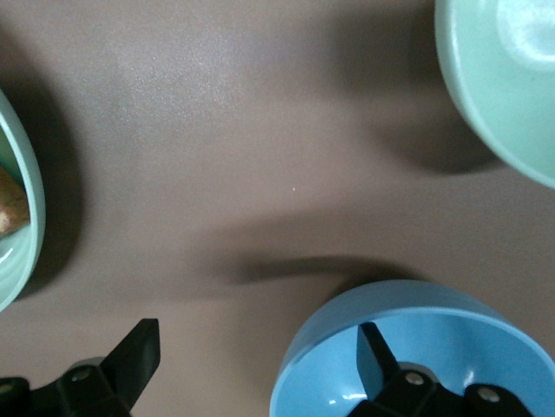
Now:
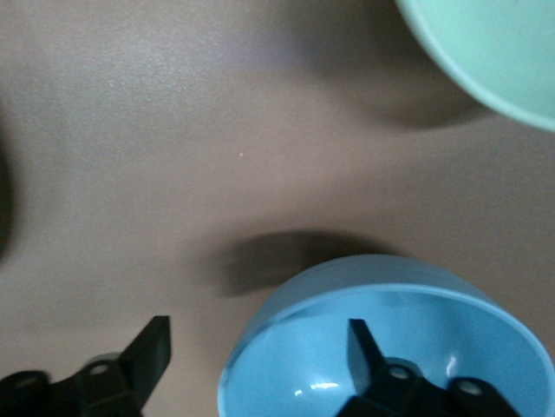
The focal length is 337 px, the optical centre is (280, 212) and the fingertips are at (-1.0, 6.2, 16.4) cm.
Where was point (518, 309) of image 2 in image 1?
[528, 329]
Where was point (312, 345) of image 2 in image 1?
[341, 358]
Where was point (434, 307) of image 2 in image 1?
[452, 325]
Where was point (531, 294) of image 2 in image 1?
[540, 316]
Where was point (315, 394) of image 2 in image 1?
[346, 404]
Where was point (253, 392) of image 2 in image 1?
[292, 401]
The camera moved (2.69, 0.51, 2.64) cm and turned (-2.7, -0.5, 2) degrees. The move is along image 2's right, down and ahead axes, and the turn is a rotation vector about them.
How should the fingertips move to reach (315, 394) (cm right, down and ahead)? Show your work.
Same point in image 1: (346, 404)
Lens distortion: small
Corrected for the turn = (346, 404) rotated by (2.7, 0.5, -2) degrees = (354, 381)
Parallax in x = 354 - 315 = 39 px
Pixels from centre = 354 - 280 = 74 px
Depth = (focal length * move right - pixels from centre * move ahead) / parallax = (337 * 2.69 - 74 * 2.64) / 39 = (906.53 - 195.36) / 39 = 711.17 / 39 = 18.2 cm
Right of the camera = (x - centre x) * depth / focal length = (315 - 280) * 18.2 / 337 = 1.9 cm
Down from the camera = (y - centre y) * depth / focal length = (394 - 212) * 18.2 / 337 = 9.8 cm
From the fingertips = (right, down, depth) - fingertips = (1.9, 9.8, 18.2) - (-1.0, 6.2, 16.4) = (2.9, 3.6, 1.8) cm
Between the fingers? no
